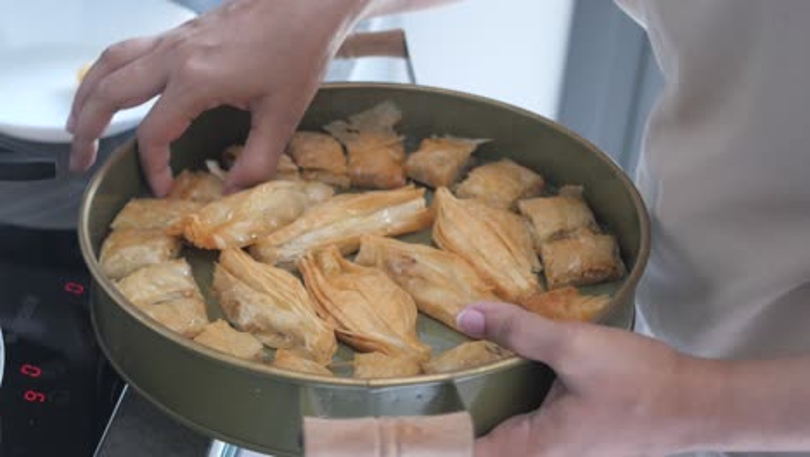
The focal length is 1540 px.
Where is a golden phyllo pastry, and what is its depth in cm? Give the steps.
Position in the image: (347, 224)
Edges: (251, 251), (424, 201)
Size in pixels = √((424 − 251)² + (251 − 201)²) = 180 px
Real size ≈ 9.8 cm
Depth = focal length × real size / size in pixels = 1540 × 9.8 / 180 = 83.8 cm
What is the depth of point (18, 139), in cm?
89.9
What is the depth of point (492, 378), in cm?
67.9
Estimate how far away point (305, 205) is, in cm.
85.8
